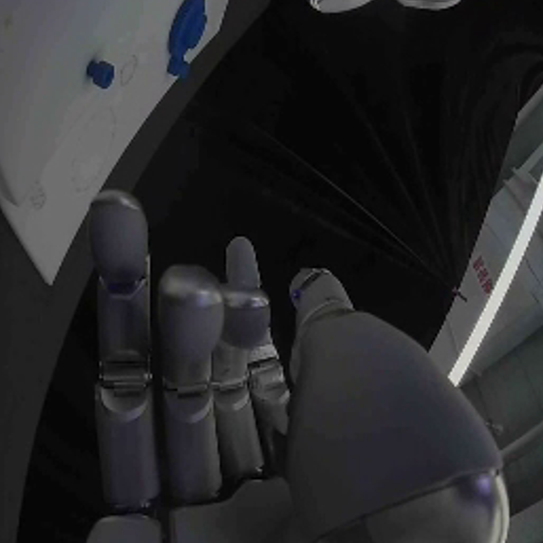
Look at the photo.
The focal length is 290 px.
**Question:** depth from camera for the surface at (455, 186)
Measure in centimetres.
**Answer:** 103.8 centimetres

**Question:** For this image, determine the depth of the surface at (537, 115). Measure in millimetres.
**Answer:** 1897 millimetres

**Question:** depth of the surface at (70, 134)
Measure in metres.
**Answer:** 0.174 metres

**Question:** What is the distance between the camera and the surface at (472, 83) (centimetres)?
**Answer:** 86.9 centimetres

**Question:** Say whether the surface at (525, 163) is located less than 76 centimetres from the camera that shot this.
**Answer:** nope

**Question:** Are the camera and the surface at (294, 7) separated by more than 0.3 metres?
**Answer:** yep

